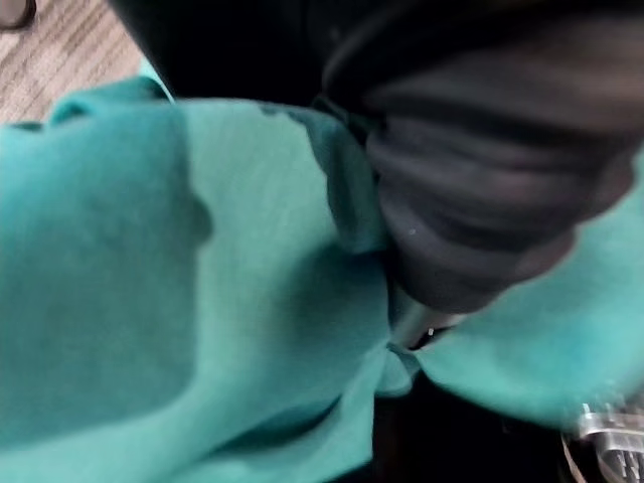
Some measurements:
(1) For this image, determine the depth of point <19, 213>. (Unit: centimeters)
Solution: 4.9 cm
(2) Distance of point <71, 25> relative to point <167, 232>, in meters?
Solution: 0.912 m
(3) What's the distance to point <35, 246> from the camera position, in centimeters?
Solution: 5.1 cm
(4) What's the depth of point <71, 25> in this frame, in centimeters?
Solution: 64.6 cm
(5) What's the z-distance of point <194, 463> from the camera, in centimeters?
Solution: 7.2 cm
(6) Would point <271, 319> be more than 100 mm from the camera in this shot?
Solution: no
